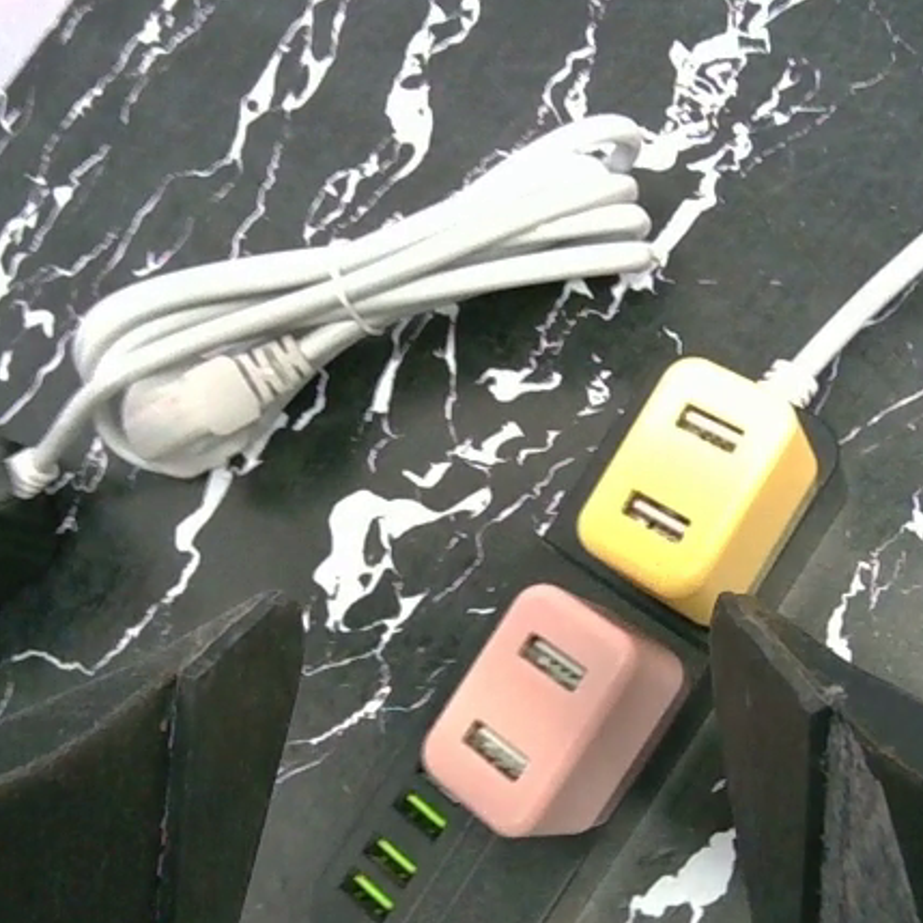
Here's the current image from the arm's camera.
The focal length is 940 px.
Q1. How much is the width of the yellow plug? Use mm. Just the number.
A1. 36

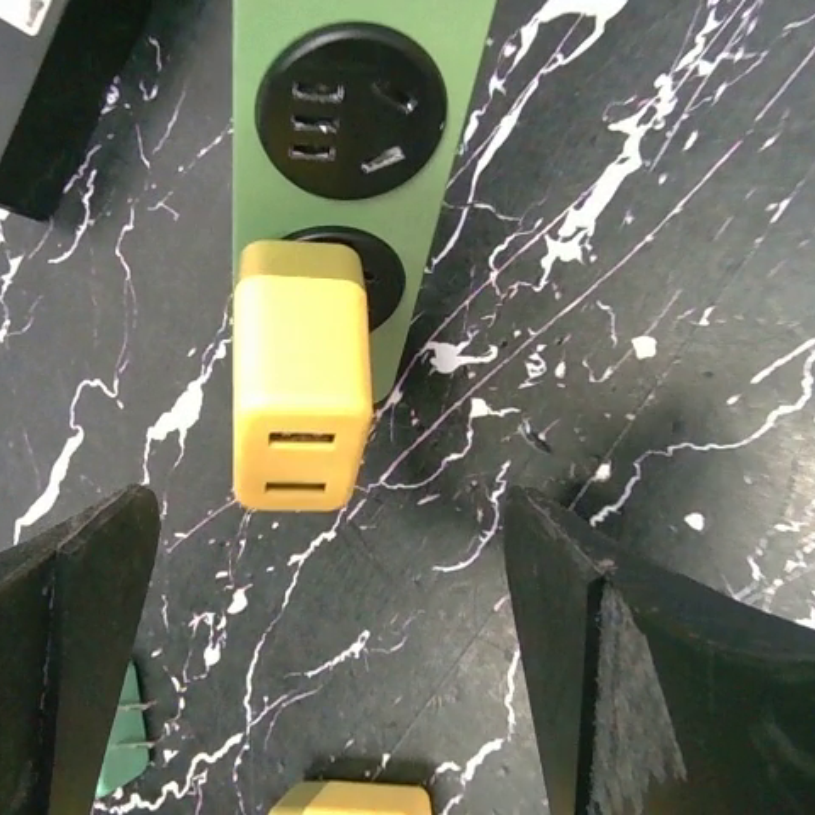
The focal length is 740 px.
Q2. How much is the width of the yellow-ended block at (301, 301)? Use mm. Just the number.
A2. 26

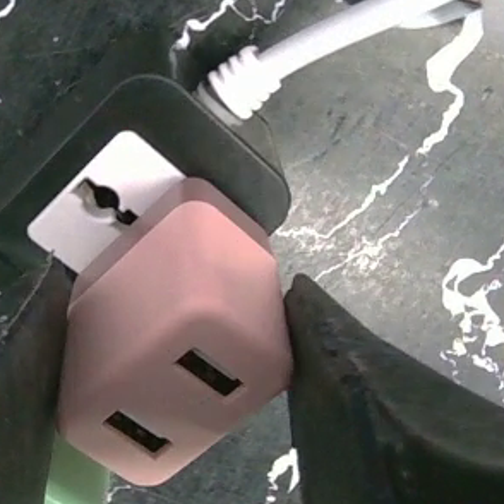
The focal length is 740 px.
Q3. How much is the width of the pink plug? Use mm. Just the number.
A3. 49

